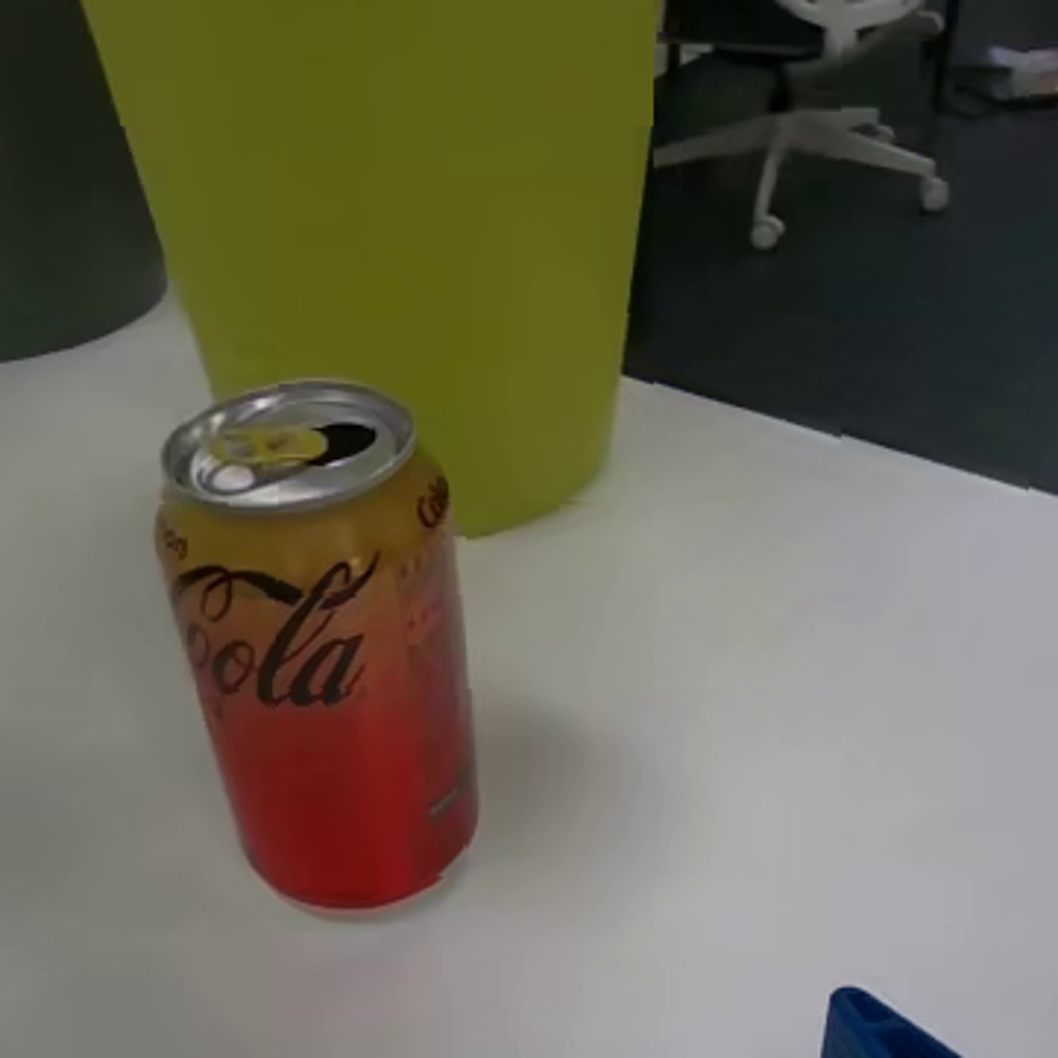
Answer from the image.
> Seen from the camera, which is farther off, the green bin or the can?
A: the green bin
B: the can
A
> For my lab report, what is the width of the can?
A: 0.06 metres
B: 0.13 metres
A
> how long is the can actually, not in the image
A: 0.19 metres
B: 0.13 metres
B
